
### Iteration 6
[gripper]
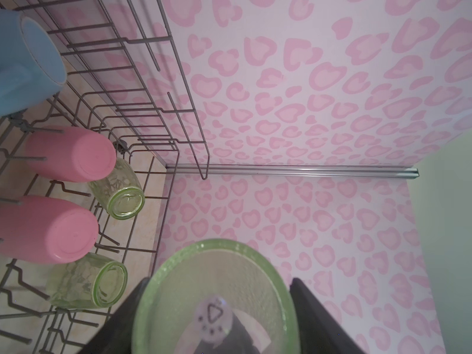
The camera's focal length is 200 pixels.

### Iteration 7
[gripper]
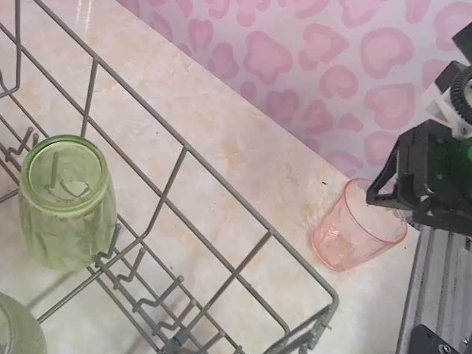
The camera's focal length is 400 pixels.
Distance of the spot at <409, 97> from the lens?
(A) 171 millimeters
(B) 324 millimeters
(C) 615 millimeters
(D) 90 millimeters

(C) 615 millimeters

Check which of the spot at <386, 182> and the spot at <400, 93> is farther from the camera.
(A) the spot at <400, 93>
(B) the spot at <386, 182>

(A) the spot at <400, 93>

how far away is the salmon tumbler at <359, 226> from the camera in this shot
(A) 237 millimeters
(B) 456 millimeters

(B) 456 millimeters

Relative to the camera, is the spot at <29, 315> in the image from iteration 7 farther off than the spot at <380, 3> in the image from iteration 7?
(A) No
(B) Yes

(A) No

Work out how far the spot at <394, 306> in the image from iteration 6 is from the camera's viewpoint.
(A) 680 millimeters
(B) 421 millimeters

(A) 680 millimeters

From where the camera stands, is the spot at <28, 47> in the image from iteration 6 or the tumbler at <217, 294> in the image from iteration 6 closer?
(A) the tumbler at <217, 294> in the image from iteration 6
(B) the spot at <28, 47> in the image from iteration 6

(A) the tumbler at <217, 294> in the image from iteration 6

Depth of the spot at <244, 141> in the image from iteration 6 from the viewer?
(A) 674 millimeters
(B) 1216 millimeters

(A) 674 millimeters

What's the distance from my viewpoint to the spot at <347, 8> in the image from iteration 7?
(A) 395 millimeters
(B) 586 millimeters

(B) 586 millimeters

